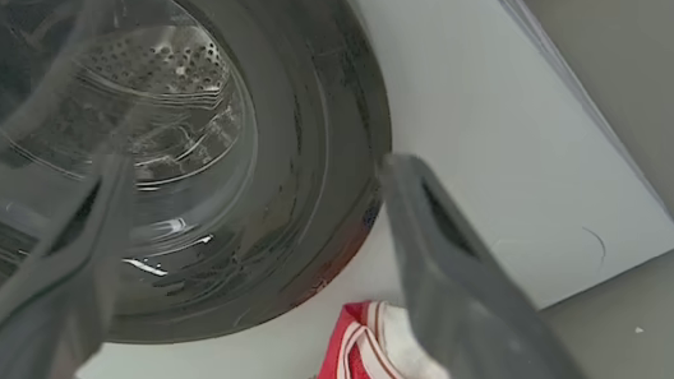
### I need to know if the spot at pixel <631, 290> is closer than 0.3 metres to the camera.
Nope

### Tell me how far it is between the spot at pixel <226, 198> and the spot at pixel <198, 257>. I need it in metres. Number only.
0.060

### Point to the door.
<319, 69>

